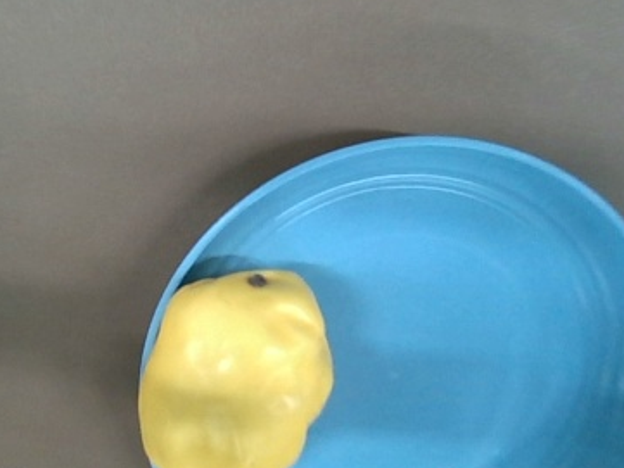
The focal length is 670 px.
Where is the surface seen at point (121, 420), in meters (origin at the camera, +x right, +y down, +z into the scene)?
(-0.074, 0.072, 0.254)

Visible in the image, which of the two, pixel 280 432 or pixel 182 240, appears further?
pixel 182 240

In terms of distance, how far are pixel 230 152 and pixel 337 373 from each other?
9.3 centimetres

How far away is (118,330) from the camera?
0.244m

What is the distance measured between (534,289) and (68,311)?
0.172 metres

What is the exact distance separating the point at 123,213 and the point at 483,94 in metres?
0.131

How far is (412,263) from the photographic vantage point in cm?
24.5

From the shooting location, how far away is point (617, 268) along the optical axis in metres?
0.241

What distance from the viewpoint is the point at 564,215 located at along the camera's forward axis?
0.234m

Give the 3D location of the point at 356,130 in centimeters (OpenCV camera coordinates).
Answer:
(1.5, -3.6, 23.3)

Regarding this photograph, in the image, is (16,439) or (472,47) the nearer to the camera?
(472,47)

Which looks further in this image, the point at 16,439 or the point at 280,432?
the point at 16,439

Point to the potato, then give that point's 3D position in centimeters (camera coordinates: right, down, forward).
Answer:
[237,385], at (-2.2, 4.6, 19.8)

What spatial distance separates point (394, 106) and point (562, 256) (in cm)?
8.1

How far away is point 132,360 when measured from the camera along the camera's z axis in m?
0.248

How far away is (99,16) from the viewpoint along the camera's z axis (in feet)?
0.702

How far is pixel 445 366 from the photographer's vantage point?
10.17 inches

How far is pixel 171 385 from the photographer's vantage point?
7.93 inches
